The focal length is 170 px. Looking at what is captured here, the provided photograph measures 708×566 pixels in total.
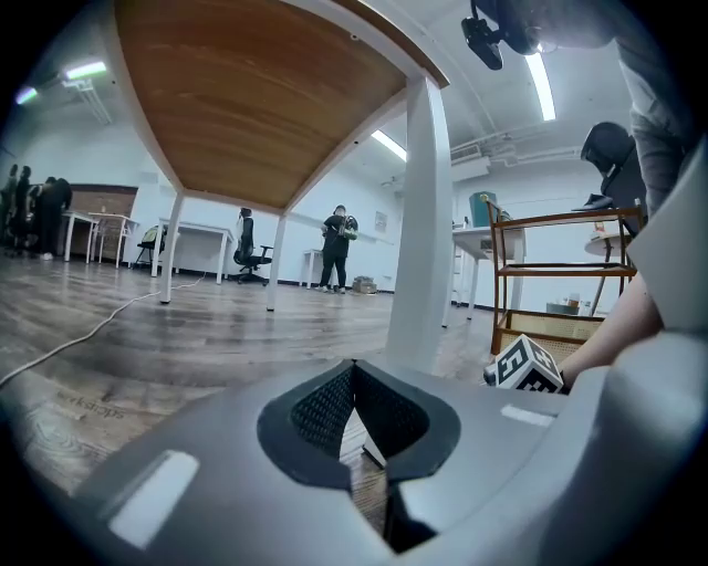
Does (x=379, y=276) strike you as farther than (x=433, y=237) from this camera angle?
Yes

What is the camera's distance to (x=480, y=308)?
2.807 metres

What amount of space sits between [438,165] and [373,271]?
4220 millimetres

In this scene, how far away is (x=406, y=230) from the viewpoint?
0.209 meters

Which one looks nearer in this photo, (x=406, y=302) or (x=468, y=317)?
(x=406, y=302)

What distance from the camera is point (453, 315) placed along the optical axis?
5.945 feet

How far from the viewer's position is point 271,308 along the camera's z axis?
108.7 centimetres

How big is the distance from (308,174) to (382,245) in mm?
3984

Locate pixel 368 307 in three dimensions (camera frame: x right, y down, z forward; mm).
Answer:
(182, 288, 1770)

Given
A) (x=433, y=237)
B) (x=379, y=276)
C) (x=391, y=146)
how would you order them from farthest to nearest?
(x=379, y=276) → (x=391, y=146) → (x=433, y=237)

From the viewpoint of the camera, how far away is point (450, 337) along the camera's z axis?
93.8 cm

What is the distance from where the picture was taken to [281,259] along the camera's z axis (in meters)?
3.090

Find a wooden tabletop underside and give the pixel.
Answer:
[254, 100]

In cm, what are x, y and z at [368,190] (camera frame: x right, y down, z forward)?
(44.0, -235.0, 400.8)

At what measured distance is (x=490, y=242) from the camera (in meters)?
1.014

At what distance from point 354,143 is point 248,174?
22.15 inches

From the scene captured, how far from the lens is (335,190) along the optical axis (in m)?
3.491

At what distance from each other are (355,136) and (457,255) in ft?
11.515
